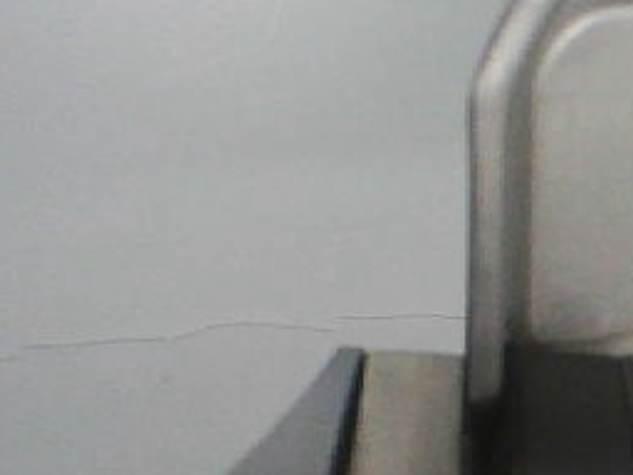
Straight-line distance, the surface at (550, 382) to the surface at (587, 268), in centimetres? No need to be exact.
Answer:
Straight line: 2 centimetres.
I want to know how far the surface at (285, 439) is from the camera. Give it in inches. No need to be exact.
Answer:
About 4 inches from the camera.
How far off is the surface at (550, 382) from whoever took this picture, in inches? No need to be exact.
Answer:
Roughly 4 inches.
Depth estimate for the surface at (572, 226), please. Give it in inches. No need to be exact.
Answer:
It's roughly 5 inches from the lens.
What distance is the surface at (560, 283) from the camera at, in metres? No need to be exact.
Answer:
About 0.13 metres.
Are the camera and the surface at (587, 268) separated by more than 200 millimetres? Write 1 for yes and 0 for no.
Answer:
0
